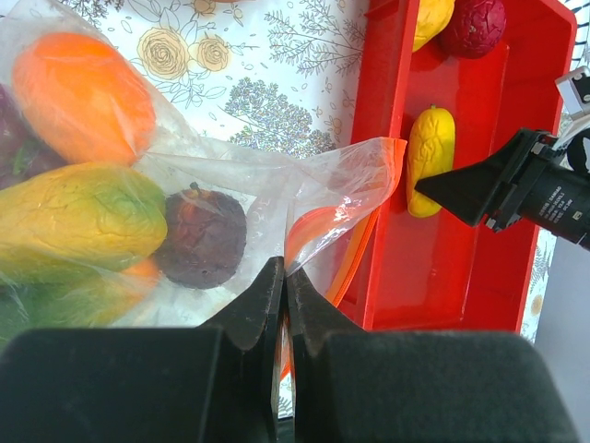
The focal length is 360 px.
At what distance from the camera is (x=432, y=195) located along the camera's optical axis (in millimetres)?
392

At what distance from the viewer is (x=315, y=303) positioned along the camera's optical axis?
0.311ft

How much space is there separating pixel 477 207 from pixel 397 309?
171 millimetres

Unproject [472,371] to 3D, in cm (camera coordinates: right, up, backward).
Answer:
(1.6, -1.2, -3.0)

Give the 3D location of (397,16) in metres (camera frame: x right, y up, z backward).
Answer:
(0.098, 0.186, -0.319)

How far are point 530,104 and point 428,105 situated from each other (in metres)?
0.155

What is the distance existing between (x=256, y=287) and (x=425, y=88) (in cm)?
40.8

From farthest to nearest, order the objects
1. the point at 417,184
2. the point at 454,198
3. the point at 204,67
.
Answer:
the point at 417,184, the point at 454,198, the point at 204,67

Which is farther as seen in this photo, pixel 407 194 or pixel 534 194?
pixel 407 194

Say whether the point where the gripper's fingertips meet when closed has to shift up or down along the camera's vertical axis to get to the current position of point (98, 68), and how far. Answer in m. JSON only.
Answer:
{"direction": "up", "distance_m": 0.108}

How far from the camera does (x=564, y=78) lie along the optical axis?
0.305m

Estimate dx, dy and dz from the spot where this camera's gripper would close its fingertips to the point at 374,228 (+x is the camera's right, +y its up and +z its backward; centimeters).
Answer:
(8.2, 1.5, -18.7)

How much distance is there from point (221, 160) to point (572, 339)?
74.4cm

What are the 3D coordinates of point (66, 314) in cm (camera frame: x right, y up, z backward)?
(-13.7, -5.5, -22.1)

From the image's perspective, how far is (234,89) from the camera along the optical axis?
0.317 meters

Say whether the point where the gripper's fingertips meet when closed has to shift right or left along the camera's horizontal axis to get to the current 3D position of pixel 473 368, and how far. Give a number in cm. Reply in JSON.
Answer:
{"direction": "right", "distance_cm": 1.7}

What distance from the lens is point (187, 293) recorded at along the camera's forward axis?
321mm

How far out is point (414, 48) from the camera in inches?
14.46

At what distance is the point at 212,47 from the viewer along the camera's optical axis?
11.88 inches

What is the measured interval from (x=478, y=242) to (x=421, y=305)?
132 millimetres

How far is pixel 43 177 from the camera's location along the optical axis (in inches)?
7.44

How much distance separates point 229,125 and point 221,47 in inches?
2.56

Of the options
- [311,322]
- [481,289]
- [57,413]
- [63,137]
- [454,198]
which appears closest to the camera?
[57,413]

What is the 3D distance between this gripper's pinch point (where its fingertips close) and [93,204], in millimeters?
112

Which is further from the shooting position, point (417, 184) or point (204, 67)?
point (417, 184)

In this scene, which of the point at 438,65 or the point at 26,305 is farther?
the point at 438,65

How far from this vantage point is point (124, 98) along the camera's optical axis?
0.709 ft
